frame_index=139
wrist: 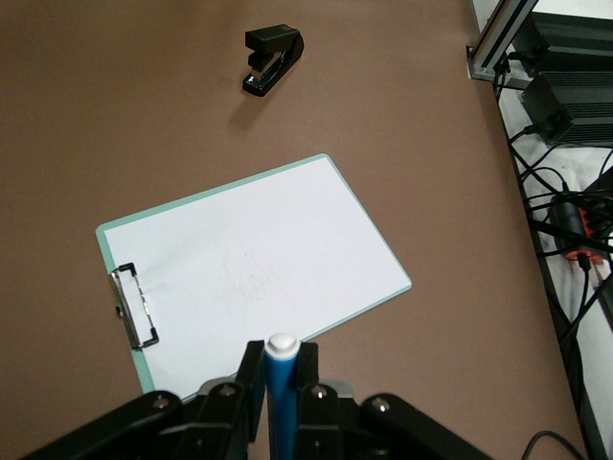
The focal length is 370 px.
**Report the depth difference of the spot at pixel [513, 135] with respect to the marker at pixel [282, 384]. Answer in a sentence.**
The distance from the camera to the spot at pixel [513, 135] exceeds that to the marker at pixel [282, 384] by 18.2 inches.

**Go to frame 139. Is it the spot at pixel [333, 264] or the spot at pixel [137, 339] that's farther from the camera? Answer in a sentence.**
Between the spot at pixel [333, 264] and the spot at pixel [137, 339], the more distant from the lens is the spot at pixel [333, 264].

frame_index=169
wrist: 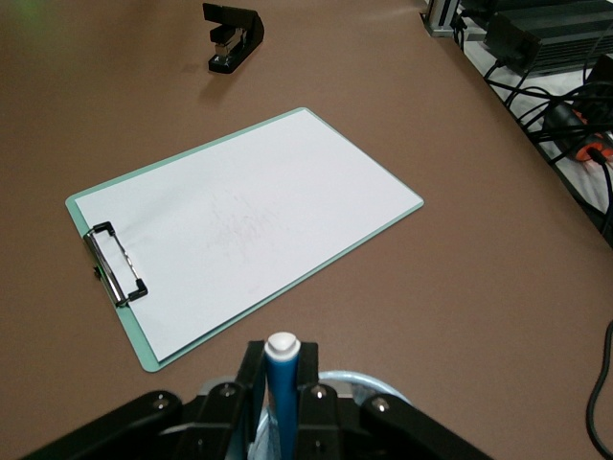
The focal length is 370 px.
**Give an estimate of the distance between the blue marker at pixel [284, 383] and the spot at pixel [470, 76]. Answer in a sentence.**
The blue marker at pixel [284, 383] and the spot at pixel [470, 76] sit about 23.5 inches from each other.

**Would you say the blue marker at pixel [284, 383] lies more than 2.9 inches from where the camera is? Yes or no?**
Yes

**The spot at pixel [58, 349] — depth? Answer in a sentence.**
The range from the camera to the spot at pixel [58, 349] is 11.1 inches.

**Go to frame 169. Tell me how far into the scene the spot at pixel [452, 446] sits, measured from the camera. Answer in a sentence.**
Seen from the camera, the spot at pixel [452, 446] lies at a depth of 3.7 inches.

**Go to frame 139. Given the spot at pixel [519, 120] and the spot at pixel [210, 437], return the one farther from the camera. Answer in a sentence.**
Of the spot at pixel [519, 120] and the spot at pixel [210, 437], the one with the larger depth is the spot at pixel [519, 120].

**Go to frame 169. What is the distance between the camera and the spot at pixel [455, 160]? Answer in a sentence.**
The z-distance from the camera to the spot at pixel [455, 160] is 17.7 inches.

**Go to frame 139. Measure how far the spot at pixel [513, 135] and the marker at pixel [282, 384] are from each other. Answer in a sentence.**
distance from the spot at pixel [513, 135] to the marker at pixel [282, 384] is roughly 24.4 inches

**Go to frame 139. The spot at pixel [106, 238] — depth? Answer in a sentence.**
The spot at pixel [106, 238] lies at roughly 16.5 inches from the camera.

